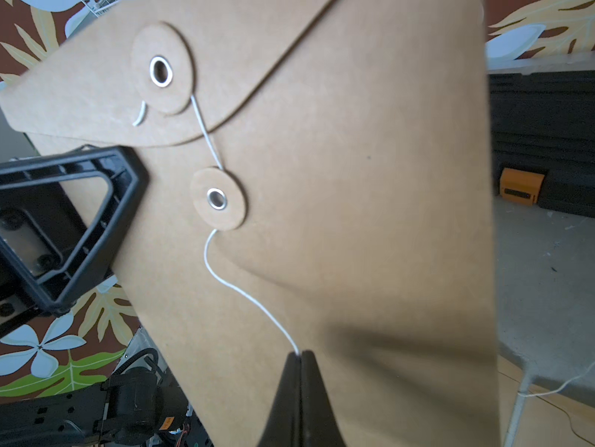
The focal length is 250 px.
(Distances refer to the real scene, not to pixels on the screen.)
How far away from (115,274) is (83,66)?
9.4 cm

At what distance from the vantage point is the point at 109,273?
13.6cm

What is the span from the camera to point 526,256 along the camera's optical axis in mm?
297

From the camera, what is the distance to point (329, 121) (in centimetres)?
6.9

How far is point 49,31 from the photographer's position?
44.6 centimetres

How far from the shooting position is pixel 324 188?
78 millimetres

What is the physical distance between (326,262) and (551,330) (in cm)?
31.9

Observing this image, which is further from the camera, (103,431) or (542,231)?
(103,431)

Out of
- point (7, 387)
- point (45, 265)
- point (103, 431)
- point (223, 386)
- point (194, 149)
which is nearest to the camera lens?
point (194, 149)

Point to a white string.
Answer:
(245, 294)

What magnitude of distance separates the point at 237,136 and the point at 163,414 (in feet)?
1.683

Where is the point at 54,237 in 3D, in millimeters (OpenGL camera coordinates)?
(-113, -6, -117)

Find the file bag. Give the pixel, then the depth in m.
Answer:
(367, 193), 0.073 m

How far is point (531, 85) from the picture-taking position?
1.020 ft

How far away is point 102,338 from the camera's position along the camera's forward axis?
63.3 cm

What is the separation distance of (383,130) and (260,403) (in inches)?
5.82

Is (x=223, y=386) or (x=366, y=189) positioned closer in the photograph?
(x=366, y=189)

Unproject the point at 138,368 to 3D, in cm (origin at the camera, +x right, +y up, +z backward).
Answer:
(-26.6, -22.5, -41.9)

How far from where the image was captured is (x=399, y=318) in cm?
8.7
